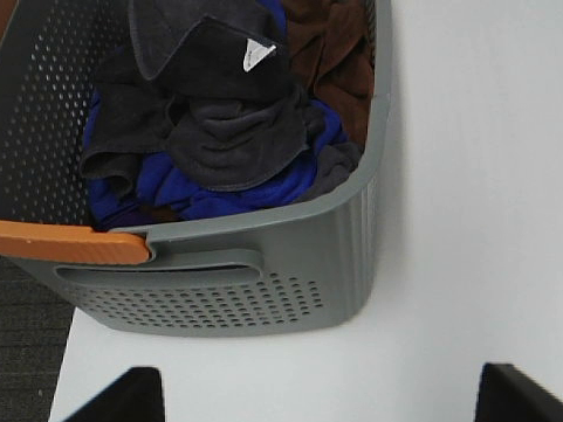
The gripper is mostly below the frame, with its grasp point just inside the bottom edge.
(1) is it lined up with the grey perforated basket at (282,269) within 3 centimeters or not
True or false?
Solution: false
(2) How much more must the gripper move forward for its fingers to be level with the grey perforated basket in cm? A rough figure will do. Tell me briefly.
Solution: Around 21 centimeters forward.
